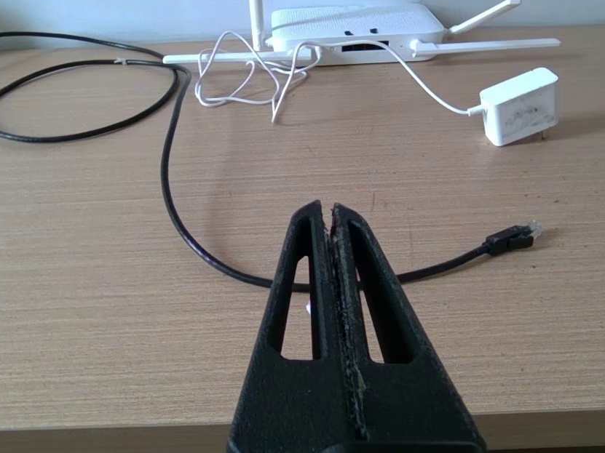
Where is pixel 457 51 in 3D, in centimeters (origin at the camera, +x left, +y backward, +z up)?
(-19.4, -60.0, 21.9)

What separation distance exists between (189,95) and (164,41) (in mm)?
219

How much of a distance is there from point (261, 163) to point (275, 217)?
0.254 feet

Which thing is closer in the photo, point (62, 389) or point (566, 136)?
point (62, 389)

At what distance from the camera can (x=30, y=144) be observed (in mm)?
455

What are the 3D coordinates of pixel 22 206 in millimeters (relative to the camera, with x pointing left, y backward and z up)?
(232, -381, 17)

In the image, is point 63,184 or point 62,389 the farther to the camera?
point 63,184

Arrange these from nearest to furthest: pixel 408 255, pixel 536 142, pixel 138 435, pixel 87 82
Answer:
1. pixel 138 435
2. pixel 408 255
3. pixel 536 142
4. pixel 87 82

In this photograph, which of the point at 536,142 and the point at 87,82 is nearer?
the point at 536,142

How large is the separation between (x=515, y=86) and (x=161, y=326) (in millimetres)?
341

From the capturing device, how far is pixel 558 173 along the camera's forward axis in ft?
1.302

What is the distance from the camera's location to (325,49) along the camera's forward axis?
570 mm

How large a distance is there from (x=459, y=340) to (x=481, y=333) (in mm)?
15

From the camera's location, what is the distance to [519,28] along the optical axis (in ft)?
2.270

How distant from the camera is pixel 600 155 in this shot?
41.6cm

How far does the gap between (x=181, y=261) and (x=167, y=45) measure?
1.494 feet

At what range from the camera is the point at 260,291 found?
0.992ft

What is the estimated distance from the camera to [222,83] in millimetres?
545

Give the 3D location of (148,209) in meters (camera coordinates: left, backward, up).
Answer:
(0.123, -0.373, 0.014)

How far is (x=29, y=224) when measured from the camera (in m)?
0.363

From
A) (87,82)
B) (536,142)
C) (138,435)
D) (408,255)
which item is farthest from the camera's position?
(87,82)

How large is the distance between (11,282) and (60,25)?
1.670ft

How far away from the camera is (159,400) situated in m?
0.248
